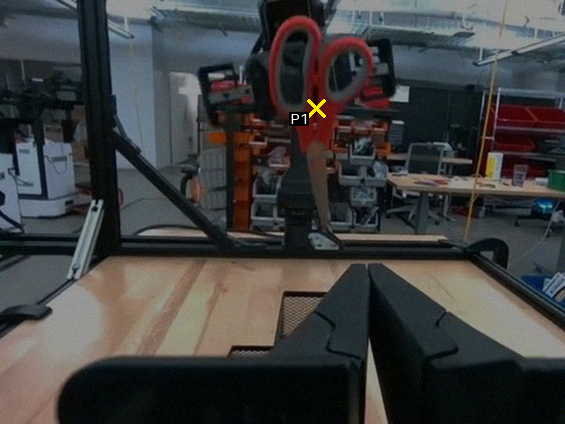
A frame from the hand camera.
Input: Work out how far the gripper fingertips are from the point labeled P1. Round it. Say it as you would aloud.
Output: eight inches
